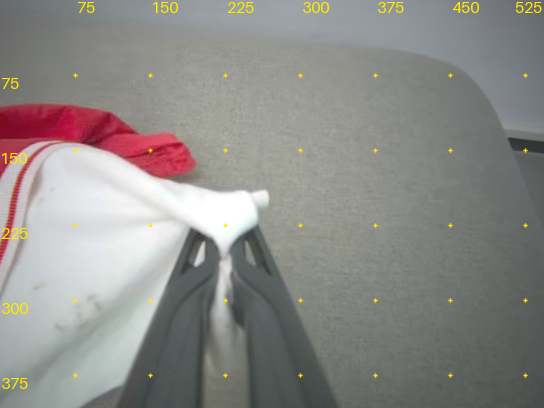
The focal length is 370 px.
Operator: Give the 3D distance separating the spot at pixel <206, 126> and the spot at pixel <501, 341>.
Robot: 11 inches
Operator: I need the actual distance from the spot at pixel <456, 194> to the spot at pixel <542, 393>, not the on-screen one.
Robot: 6 inches
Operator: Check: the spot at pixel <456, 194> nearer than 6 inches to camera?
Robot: no
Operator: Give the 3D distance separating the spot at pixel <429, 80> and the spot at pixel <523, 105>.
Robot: 17 inches
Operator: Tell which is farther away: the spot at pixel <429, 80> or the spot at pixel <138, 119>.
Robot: the spot at pixel <429, 80>
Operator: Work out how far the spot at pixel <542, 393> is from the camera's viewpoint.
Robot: 11 inches
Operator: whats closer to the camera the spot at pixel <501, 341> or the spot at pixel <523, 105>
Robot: the spot at pixel <501, 341>
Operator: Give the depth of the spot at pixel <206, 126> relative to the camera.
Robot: 13 inches
